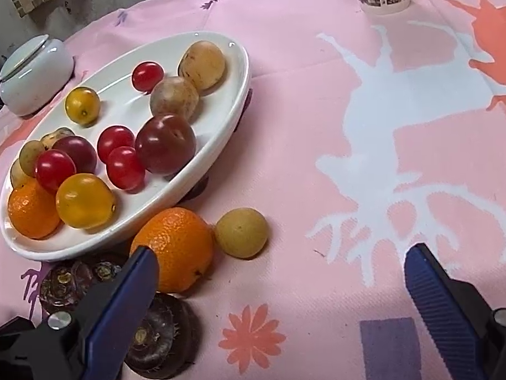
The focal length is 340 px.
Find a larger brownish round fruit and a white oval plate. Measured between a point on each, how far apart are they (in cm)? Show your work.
Larger brownish round fruit: pixel (166, 138), depth ≈ 19.8 cm
White oval plate: pixel (123, 106), depth ≈ 31.6 cm
Difference across the image ≈ 10.0 cm
Depth difference = 31.6 - 19.8 = 11.8 cm
Straight-line distance = √(difference across the image² + depth difference²) = √(10.0² + 11.8²) = 15.5 cm
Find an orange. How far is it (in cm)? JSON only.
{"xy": [178, 236], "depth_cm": 15.1}
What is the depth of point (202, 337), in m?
0.15
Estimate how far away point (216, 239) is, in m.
0.17
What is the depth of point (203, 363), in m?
0.14
